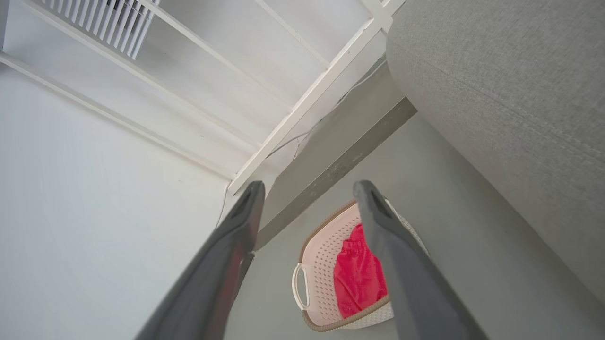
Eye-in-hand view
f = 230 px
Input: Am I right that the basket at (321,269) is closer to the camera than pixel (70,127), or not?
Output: Yes
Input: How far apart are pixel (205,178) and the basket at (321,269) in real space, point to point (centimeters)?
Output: About 63.4 cm apart.
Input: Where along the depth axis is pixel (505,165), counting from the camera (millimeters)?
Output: It's about 208 mm away.
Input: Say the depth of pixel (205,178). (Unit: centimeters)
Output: Close to 97.0 cm.
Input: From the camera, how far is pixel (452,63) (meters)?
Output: 0.251 m, roughly.
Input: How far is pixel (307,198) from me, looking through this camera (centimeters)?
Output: That's 89.4 cm.
